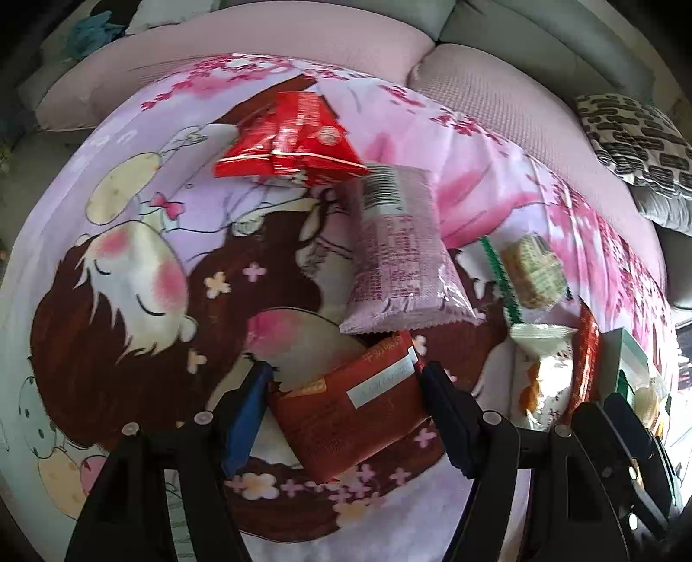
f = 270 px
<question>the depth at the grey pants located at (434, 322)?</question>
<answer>not in frame</answer>
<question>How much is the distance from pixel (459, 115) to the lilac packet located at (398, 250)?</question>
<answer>23.8 centimetres</answer>
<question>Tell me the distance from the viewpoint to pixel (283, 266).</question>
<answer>13.5 centimetres</answer>
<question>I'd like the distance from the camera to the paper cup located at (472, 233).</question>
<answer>can't see any paper cup</answer>
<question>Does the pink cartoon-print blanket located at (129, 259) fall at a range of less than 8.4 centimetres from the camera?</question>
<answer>no</answer>
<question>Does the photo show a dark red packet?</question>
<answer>yes</answer>
